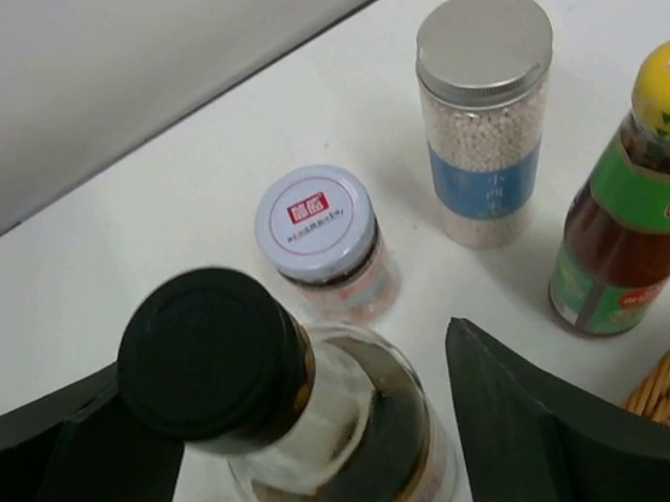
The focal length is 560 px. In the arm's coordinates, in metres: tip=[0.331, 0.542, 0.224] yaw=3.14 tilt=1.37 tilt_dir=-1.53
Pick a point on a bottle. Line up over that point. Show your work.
Bottle: pixel (630, 229)
Where the gripper would land: (404, 453)
Gap right in the image ≈ 0.104 m
Gap up in the image ≈ 0.055 m
Image right, in the arm's axes = (cos(yaw), sin(yaw)) = (cos(3.14), sin(3.14)) = (-1.000, 0.002)
Image up, in the arm's axes = (-sin(yaw), cos(yaw)) = (-0.002, -1.000)
Move = gap right × image right + gap up × image up = 0.104 × (-1.000, 0.002) + 0.055 × (-0.002, -1.000) = (-0.104, -0.055) m
Goal = tip + move = (0.331, 0.542) + (-0.104, -0.055) = (0.227, 0.487) m
Distance to move = √((-0.104)² + (-0.055)²) = 0.118 m
Lined up before moving (within 0.02 m)? 0.118 ≥ 0.02, so no
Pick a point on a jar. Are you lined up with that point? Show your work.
Jar: pixel (485, 44)
Where the gripper would land: (404, 453)
Gap right in the image ≈ 0.061 m
Gap up in the image ≈ 0.137 m
Image right, in the arm's axes = (cos(yaw), sin(yaw)) = (cos(3.14), sin(3.14)) = (-1.000, 0.002)
Image up, in the arm's axes = (-sin(yaw), cos(yaw)) = (-0.002, -1.000)
Move = gap right × image right + gap up × image up = 0.061 × (-1.000, 0.002) + 0.137 × (-0.002, -1.000) = (-0.061, -0.137) m
Goal = tip + move = (0.331, 0.542) + (-0.061, -0.137) = (0.270, 0.405) m
Distance to move = √((-0.061)² + (-0.137)²) = 0.150 m
Lined up (within 0.02 m)? 0.150 ≥ 0.02, so no
